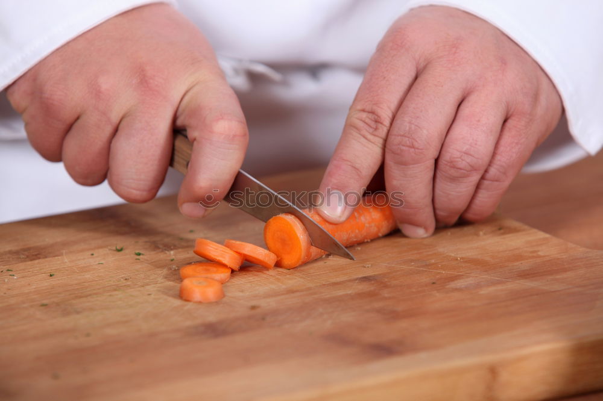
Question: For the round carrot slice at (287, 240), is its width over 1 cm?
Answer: yes

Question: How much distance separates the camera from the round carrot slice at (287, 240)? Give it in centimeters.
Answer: 46 cm

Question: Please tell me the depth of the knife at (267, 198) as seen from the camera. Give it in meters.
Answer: 0.48 m

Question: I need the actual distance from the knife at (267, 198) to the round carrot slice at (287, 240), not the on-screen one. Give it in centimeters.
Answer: 3 cm

